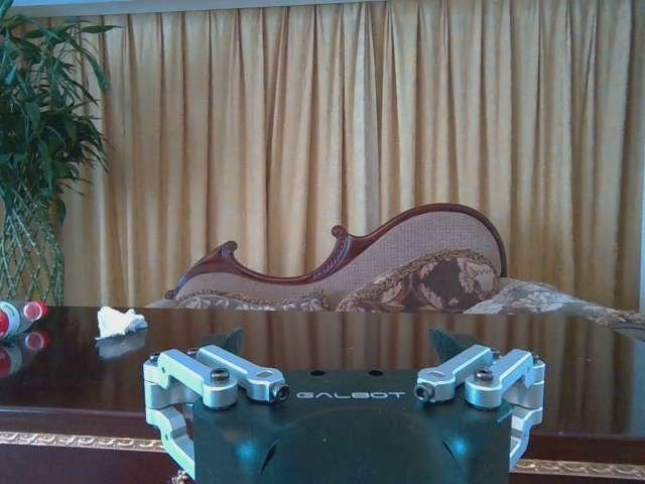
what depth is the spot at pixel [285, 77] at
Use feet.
8.3 ft.
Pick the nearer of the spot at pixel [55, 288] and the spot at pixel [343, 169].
The spot at pixel [55, 288].
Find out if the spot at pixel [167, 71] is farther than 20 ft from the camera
Nope.
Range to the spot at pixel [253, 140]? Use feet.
8.3 ft.
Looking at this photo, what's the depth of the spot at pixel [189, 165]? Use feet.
8.5 ft.
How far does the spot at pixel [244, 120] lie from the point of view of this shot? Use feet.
8.4 ft.
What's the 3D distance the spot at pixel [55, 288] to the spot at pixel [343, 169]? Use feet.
5.8 ft.
